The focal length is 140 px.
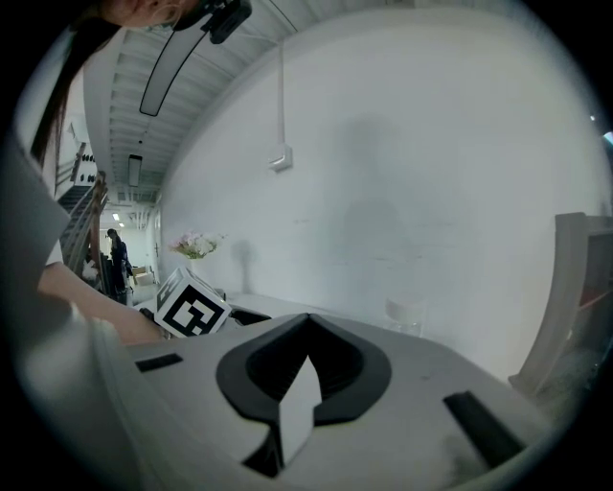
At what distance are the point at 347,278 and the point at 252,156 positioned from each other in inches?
28.28

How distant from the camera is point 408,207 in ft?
1.17

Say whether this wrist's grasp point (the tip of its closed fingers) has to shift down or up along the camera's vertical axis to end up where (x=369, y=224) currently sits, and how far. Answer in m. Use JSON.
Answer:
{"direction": "up", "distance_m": 0.105}

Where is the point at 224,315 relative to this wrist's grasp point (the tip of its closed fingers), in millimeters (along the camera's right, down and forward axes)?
(-89, 33, 37)

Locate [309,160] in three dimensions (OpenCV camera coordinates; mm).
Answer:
(8, -304, 497)

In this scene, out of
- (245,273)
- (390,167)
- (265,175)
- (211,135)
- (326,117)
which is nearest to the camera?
(390,167)

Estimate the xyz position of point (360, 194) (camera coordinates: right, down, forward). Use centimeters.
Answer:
(16.4, -14.8, 42.0)

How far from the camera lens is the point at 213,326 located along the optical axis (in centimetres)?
13.2

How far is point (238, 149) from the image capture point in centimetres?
71.3

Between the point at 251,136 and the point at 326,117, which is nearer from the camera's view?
the point at 326,117

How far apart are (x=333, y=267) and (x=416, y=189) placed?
348 millimetres

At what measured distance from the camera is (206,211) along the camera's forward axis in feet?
2.98

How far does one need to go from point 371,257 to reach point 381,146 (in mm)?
352

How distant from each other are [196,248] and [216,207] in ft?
1.48

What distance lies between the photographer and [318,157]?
0.48 m

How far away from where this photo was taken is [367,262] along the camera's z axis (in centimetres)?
42.1

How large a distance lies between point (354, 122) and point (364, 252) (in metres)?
0.45

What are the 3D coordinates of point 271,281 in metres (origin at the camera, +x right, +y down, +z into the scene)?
(-0.160, 0.174, 0.617)

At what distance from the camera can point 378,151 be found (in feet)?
1.25

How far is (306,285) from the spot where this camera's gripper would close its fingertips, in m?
0.43

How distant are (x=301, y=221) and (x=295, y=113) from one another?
495mm

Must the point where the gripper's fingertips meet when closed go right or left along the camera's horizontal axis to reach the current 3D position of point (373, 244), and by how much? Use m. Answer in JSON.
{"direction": "right", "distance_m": 0.203}

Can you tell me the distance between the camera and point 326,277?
488 mm

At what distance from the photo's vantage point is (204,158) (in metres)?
0.95

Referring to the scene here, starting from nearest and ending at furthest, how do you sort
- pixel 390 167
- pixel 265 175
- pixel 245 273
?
pixel 390 167 → pixel 265 175 → pixel 245 273

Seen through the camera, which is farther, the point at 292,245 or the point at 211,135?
the point at 211,135

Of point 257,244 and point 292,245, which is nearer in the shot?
point 292,245
